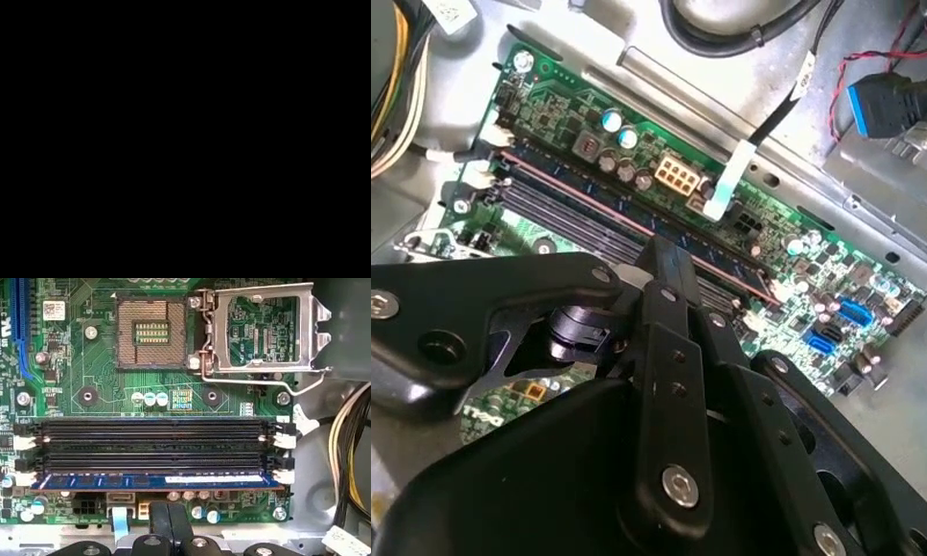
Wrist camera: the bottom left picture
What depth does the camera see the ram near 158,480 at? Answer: 209mm.
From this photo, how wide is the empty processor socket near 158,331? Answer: 39mm.
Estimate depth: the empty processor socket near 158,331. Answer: 224mm.
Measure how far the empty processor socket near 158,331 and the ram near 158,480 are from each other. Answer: 86mm.
